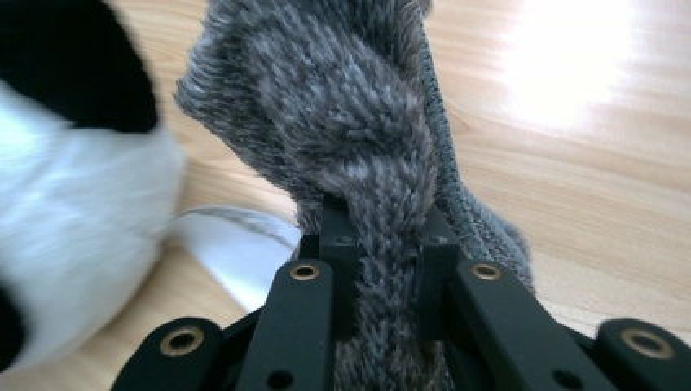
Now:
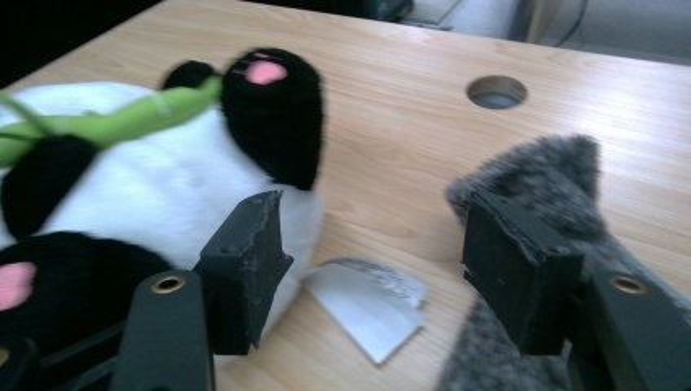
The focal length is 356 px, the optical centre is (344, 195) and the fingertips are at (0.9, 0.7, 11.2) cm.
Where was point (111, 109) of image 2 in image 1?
out of view
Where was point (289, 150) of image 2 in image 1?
[79, 82]
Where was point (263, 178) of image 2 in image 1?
[57, 123]
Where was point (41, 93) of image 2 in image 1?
out of view
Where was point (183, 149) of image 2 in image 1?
out of view
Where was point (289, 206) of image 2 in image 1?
[107, 152]
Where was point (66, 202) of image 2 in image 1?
out of view
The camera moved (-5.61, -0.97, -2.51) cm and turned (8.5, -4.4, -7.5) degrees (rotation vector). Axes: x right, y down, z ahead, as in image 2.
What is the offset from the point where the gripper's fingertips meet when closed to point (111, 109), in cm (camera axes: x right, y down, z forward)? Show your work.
Same point in image 1: out of view, so can't triangulate
Depth by eye ≈ 16.7 cm
Right of the camera ≈ -11.1 cm
Down from the camera ≈ -4.0 cm
From the fingertips = (right, down, depth) − fingertips = (-11.1, -4.0, 16.7) − (0.9, 0.7, 11.2) = (-12.0, -4.7, 5.5) cm
Between the fingers? no
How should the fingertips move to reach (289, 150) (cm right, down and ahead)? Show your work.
Same point in image 1: (79, 82)
Lens distortion: small
With the camera's turn undone = (79, 82) rotated by (-8.5, 4.4, 7.5) degrees = (140, 113)
Shift in x = 140 − 289 = -149 px
Pixels from centre = 140 − 344 = -204 px
Depth = (focal length × move right − pixels from centre × move ahead) / shift = (356 × (-5.61) − (-204) × (-2.51)) / (-149) = (-1997.16 − 512.04) / (-149) = -2509.2 / (-149) = 16.8 cm
Right of the camera = (x − centre x) × depth / focal length = (289 − 344) × 16.8 / 356 = -2.6 cm
Down from the camera = (y − centre y) × depth / focal length = (150 − 195) × 16.8 / 356 = -2.1 cm
From the fingertips = (right, down, depth) − fingertips = (-2.6, -2.1, 16.8) − (0.9, 0.7, 11.2) = (-3.5, -2.8, 5.6) cm
Between the fingers? no
